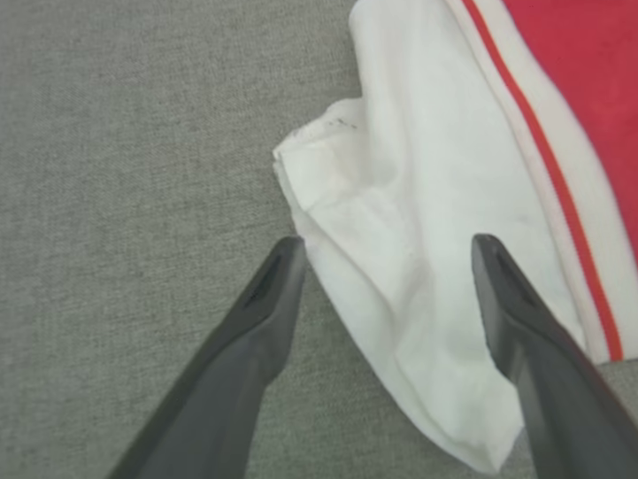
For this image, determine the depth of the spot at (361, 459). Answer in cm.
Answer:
12.1 cm
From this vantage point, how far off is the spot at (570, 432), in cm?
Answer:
5.9 cm
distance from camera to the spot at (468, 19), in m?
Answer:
0.144 m
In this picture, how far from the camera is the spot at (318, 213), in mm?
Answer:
133 mm
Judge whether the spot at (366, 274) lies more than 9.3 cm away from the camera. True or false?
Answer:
True
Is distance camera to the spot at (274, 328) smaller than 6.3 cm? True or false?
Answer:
False
